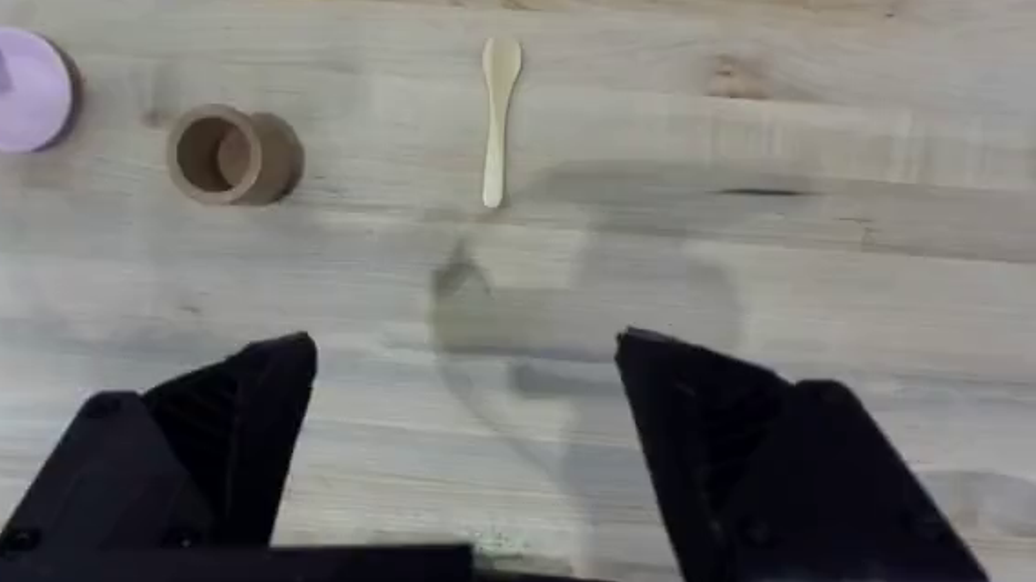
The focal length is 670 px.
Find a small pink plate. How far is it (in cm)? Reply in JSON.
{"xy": [13, 80], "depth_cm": 44.1}
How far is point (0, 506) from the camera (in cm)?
48.4
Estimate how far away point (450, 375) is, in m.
0.456
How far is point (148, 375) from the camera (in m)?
0.467
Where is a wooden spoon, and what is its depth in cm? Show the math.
Pixel: (503, 51)
Endpoints: (502, 39), (502, 200)
Size in the image = 200 - 39 = 161 px
Real size ≈ 10.3 cm
Depth = focal length * real size / size in the image = 670 * 10.3 / 161 = 42.9 cm
